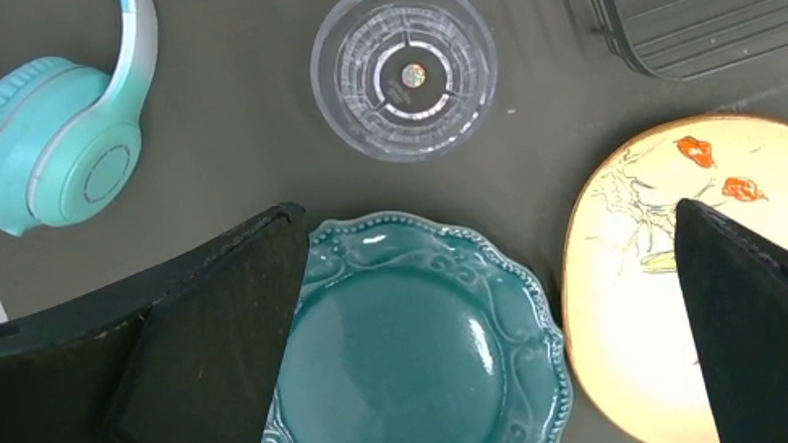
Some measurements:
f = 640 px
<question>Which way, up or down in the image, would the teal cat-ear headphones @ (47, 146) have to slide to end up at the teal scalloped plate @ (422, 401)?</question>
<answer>down</answer>
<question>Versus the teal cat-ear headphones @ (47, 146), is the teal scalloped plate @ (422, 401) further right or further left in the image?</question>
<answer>right</answer>
